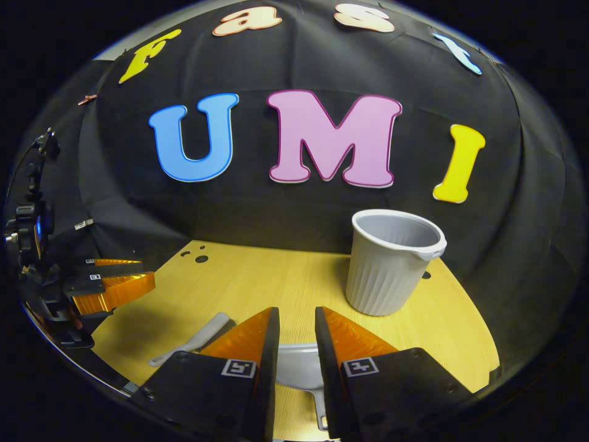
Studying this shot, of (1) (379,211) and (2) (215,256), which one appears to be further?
(2) (215,256)

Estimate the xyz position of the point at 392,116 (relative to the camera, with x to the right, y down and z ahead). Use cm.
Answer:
(24.7, -30.2, 38.5)

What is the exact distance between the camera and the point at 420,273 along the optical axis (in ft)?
1.031

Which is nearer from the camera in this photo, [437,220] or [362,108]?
[362,108]

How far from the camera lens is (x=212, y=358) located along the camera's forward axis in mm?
68

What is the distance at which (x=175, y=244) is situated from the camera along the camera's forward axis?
710 mm

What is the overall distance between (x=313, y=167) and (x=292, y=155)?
0.066m

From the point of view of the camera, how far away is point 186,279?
1.740 feet

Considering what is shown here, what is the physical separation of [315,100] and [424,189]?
42.0cm

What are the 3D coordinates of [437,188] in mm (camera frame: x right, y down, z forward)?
(438, -116, 481)

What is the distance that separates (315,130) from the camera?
1.448 ft

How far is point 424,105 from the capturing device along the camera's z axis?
1.131ft

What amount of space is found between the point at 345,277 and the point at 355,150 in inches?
16.23

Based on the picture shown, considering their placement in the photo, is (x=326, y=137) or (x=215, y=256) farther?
(x=215, y=256)

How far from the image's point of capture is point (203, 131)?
463 millimetres

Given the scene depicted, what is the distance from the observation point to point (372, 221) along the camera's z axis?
46.6 centimetres

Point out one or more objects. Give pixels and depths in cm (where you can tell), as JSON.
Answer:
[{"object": "grey dustpan", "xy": [300, 368], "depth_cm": 26.4}, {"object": "broom", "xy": [194, 341]}]

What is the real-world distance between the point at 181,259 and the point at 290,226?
0.430 m
